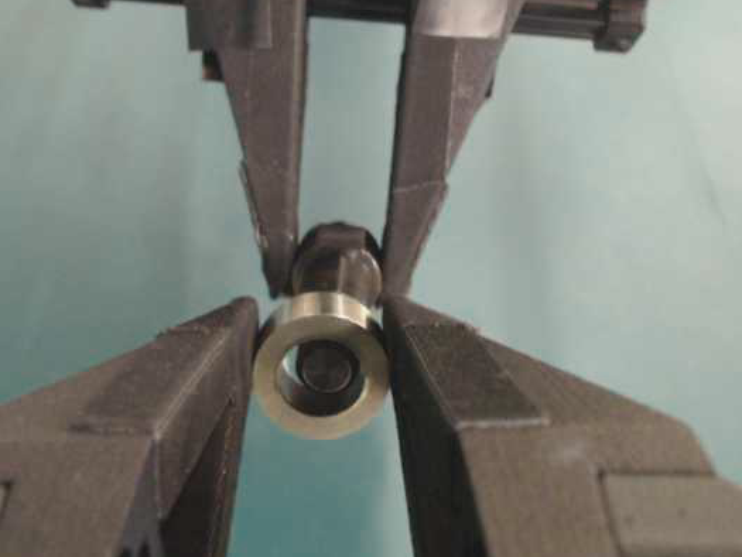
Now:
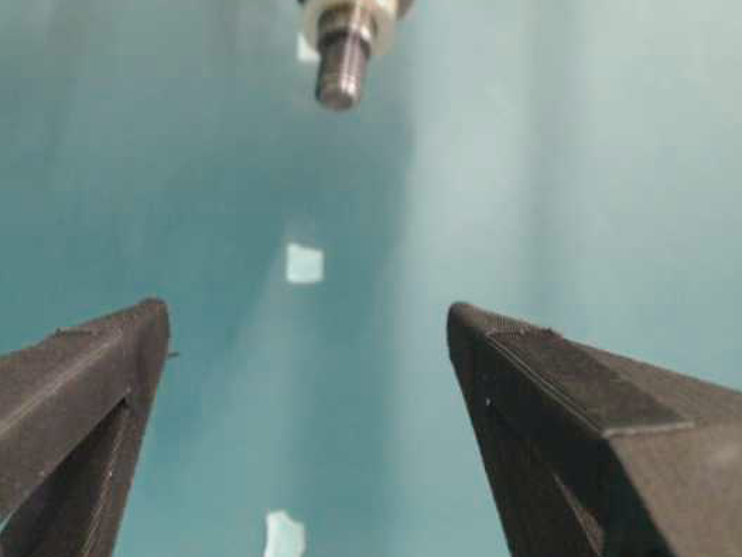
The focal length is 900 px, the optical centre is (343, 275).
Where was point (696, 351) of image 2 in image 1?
out of view
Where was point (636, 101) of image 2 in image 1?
[665, 382]
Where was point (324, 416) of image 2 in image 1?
out of view
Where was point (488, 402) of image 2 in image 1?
on the gripper
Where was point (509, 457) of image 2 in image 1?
on the gripper
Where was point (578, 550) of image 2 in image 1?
on the gripper
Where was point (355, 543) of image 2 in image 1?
out of view
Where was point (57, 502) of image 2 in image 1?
on the gripper
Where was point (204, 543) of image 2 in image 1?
out of view
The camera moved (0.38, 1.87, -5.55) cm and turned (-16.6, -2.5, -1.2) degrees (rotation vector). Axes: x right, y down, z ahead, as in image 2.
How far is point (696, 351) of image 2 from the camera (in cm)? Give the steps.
In image 1: out of view, so can't triangulate
Depth by eye ≈ 28.3 cm
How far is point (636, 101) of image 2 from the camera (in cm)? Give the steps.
In image 1: (665, 382)
Lens distortion: small
Without the rotation = (665, 382) rotated by (16.6, 2.5, 1.2) degrees = (713, 126)
Disparity in x = 713 − 636 = 77 px
Pixels from centre = 713 − 343 = 370 px
Depth = (focal length × move right − pixels from centre × move ahead) / disparity = (900 × 0.38 − 370 × (-5.55)) / 77 = (342 − (-2053.5)) / 77 = 2395.5 / 77 = 31.1 cm
